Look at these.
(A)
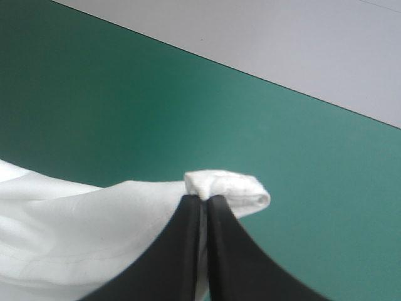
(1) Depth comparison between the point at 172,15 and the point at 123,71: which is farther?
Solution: point at 172,15
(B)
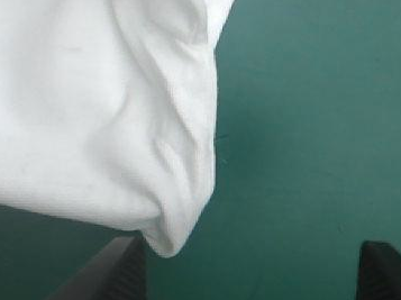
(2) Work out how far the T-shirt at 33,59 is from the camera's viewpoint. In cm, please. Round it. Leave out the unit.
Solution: 21
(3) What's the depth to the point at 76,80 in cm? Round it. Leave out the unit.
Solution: 21
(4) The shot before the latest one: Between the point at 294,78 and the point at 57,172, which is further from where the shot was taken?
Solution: point at 294,78
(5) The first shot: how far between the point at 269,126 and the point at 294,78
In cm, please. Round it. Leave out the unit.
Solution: 11
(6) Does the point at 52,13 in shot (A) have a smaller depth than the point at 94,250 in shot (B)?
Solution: nope
